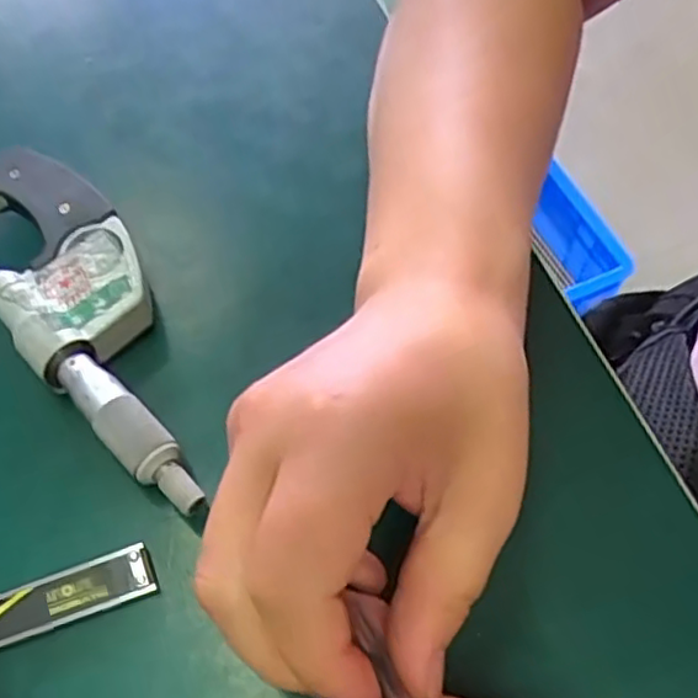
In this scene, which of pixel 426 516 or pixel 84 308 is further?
pixel 84 308

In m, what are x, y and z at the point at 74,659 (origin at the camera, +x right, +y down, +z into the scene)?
(-0.086, 0.097, 0.210)

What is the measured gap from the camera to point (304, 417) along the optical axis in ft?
0.537

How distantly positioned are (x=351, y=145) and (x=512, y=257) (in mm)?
119

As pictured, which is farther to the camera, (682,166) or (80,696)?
(682,166)

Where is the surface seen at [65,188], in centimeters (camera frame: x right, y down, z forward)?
(-10.5, -5.6, 28.0)

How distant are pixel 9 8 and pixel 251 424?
298 mm

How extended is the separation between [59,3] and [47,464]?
0.821ft

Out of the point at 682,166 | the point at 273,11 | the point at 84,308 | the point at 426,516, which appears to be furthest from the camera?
the point at 682,166

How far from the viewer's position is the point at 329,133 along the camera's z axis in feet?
1.052

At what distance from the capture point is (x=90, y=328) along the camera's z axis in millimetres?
251

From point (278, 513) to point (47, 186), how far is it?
0.183 meters

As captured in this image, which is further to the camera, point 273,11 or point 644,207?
point 644,207

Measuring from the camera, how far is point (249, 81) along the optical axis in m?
0.333

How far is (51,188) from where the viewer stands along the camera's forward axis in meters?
0.279

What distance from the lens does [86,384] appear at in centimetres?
23.8

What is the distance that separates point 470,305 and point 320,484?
7.4 centimetres

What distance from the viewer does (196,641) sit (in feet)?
0.707

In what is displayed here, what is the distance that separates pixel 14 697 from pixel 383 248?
0.178 m

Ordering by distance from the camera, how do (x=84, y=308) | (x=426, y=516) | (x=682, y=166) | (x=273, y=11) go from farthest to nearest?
(x=682, y=166) > (x=273, y=11) > (x=84, y=308) > (x=426, y=516)

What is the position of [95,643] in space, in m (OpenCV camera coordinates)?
(-0.080, 0.092, 0.213)

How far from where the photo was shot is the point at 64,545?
225 mm

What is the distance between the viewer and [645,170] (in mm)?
1005
